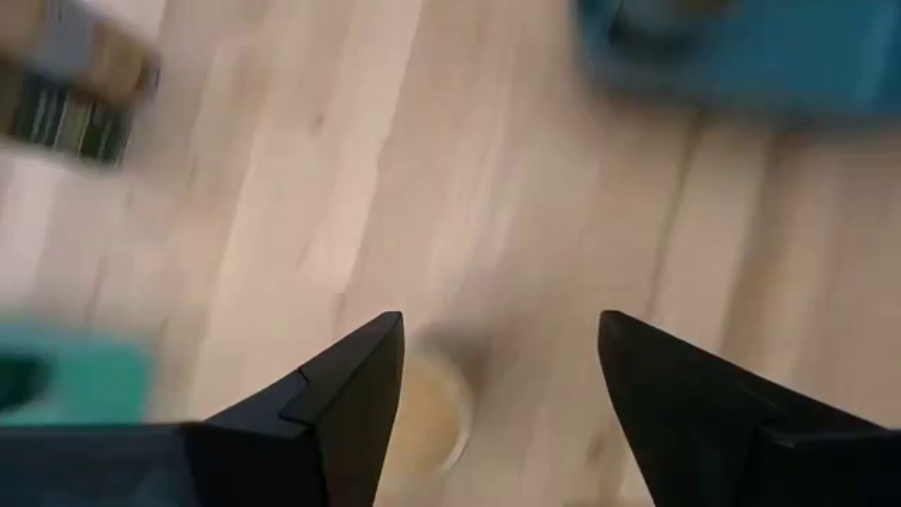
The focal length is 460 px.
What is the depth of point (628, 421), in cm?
8.9
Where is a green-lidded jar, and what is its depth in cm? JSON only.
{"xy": [54, 117], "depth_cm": 27.5}
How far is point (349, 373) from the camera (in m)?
0.07
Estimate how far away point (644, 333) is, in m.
0.09
